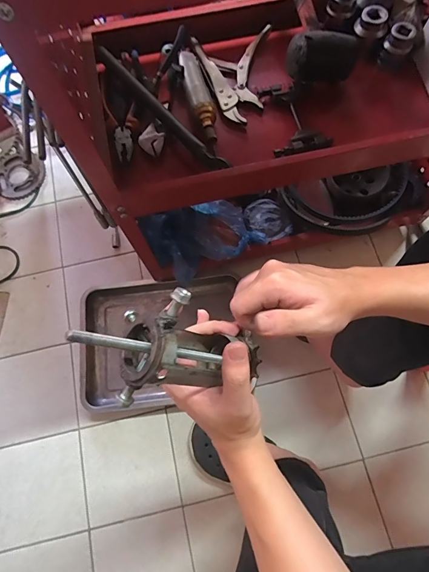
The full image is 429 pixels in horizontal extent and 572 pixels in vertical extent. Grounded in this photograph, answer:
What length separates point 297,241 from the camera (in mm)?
792

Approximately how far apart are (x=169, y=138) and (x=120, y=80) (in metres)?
0.127

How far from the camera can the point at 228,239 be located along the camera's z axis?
2.508 feet

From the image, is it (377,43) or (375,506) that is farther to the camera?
(375,506)

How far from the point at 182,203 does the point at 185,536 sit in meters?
0.665

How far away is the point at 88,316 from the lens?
2.761 feet

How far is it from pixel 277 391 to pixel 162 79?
2.190 feet

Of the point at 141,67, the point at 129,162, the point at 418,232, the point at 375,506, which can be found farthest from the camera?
the point at 418,232

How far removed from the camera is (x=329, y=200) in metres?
0.812

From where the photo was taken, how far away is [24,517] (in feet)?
2.380

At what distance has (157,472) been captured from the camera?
750 millimetres

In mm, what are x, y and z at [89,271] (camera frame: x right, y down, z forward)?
(-317, -38, 885)

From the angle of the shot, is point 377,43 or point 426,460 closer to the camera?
point 377,43

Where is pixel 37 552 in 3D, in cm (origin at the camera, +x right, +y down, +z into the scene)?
(-35.7, 53.7, 70.3)

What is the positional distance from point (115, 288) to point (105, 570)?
1.894ft

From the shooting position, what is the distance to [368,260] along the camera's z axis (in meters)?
0.891

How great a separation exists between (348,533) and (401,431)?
232 mm

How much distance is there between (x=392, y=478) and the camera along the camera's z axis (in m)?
0.729

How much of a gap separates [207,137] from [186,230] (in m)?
0.233

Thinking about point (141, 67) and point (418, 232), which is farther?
point (418, 232)

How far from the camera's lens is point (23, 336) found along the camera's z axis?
83.5 cm

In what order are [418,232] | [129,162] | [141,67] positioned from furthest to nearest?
[418,232] > [141,67] > [129,162]

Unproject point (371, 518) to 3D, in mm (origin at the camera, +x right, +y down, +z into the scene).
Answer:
(319, 473, 709)
